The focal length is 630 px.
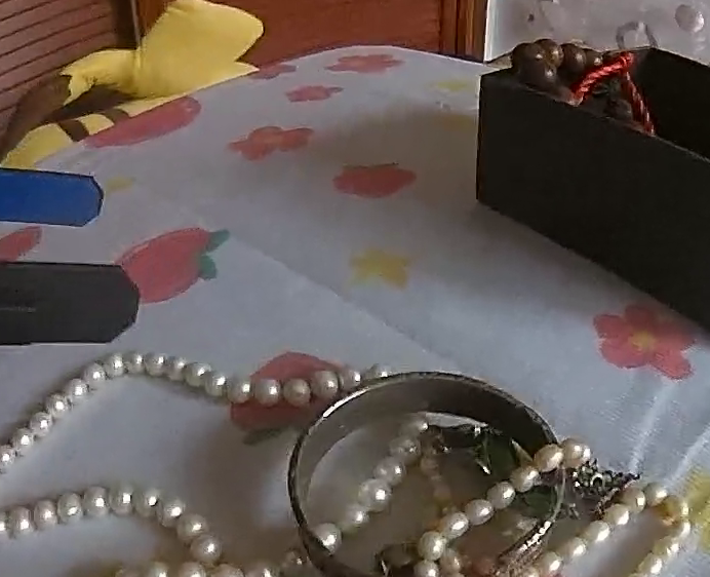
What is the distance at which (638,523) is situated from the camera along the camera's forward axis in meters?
0.13

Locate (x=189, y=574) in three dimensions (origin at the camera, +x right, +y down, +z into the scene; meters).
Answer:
(-0.036, 0.058, 0.120)

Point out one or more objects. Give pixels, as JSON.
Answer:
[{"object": "silver bangle", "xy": [332, 440]}, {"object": "pearl necklace", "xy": [148, 512]}]

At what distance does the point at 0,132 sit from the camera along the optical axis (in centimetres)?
77.0

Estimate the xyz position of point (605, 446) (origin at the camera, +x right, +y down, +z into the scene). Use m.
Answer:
(0.065, 0.039, 0.152)

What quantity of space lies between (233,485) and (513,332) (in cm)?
9.6

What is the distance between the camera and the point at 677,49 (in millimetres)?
1811

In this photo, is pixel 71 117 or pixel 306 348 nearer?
pixel 306 348

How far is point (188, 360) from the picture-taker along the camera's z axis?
0.19 metres

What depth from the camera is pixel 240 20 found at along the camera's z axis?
68.5 centimetres

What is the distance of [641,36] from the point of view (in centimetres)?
188.3

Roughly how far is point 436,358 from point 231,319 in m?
0.07

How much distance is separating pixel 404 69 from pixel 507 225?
233 millimetres

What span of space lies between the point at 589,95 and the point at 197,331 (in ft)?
0.60

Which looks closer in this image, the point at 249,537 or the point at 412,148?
the point at 249,537

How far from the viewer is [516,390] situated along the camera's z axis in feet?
0.56

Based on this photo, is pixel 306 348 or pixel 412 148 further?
pixel 412 148

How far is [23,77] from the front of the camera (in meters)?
0.77
